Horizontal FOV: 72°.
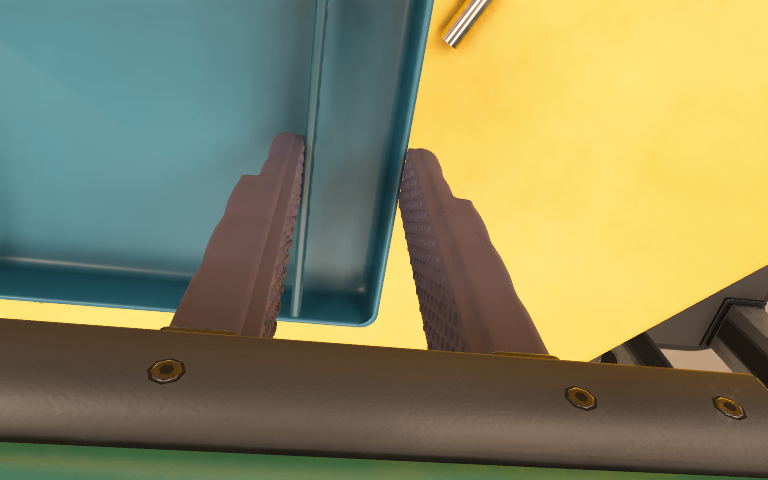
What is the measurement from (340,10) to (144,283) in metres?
0.149

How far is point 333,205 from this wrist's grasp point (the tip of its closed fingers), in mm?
35

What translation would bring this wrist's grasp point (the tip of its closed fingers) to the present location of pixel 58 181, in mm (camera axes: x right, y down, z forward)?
(-126, 3, 17)

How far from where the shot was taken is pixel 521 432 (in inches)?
2.75

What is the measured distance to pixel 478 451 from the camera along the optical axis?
0.066 metres

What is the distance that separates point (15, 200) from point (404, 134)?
17.0cm

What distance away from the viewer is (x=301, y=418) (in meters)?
0.066

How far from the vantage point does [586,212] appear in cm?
45.4

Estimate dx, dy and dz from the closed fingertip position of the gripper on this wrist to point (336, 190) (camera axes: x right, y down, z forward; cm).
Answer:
(-0.9, 0.5, 2.7)

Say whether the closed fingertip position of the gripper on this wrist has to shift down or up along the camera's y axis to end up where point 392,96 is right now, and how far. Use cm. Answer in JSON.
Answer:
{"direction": "up", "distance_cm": 3.1}

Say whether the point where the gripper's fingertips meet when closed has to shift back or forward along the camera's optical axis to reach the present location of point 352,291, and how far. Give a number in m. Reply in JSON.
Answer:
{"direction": "forward", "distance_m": 0.053}

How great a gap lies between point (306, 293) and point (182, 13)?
130 millimetres

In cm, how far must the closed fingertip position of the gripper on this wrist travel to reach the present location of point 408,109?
3.2

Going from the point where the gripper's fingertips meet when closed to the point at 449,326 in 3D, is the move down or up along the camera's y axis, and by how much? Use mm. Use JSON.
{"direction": "down", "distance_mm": 47}

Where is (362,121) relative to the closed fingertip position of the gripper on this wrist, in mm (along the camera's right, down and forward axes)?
(3, -22, 13)

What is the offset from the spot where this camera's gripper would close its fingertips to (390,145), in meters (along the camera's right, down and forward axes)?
(0.015, -0.013, 0.017)

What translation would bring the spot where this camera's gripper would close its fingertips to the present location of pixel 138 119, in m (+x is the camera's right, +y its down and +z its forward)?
(-0.087, -0.021, 0.007)

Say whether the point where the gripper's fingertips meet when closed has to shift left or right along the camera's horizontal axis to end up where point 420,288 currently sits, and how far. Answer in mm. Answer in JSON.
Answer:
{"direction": "right", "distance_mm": 22}

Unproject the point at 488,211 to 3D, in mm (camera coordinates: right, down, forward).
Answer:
(89, -24, 448)

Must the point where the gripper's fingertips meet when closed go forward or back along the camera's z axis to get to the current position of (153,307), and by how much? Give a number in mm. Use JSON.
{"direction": "forward", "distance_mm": 23}
